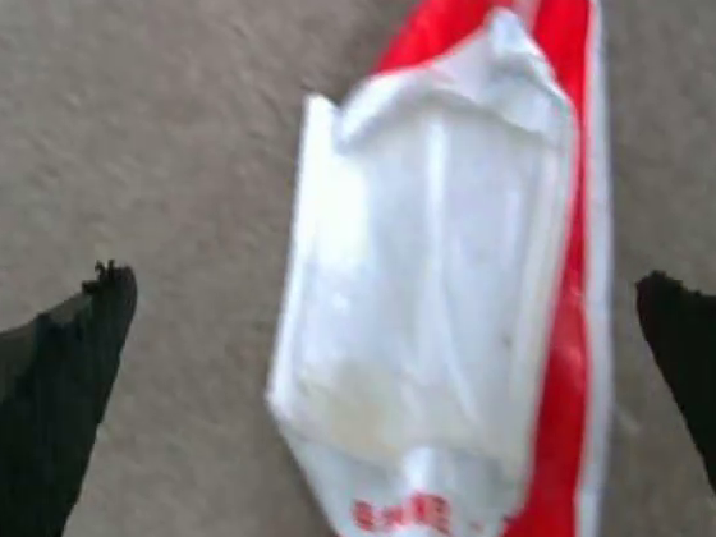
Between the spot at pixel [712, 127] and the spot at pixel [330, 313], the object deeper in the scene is the spot at pixel [712, 127].
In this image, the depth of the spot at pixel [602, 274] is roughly 18.8 cm.
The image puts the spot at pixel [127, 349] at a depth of 16.5 cm.
